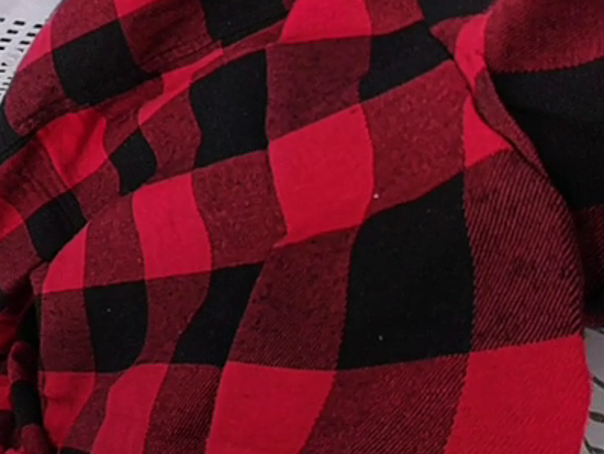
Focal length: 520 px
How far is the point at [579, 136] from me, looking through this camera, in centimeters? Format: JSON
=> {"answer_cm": 10}
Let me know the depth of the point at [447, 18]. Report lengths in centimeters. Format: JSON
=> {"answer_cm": 15}
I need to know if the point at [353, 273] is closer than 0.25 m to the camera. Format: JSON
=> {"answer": true}
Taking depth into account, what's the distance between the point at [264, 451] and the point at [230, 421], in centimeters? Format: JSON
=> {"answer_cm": 2}
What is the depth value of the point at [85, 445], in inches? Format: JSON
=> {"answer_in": 7}
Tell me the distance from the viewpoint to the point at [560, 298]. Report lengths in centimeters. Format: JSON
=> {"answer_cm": 8}
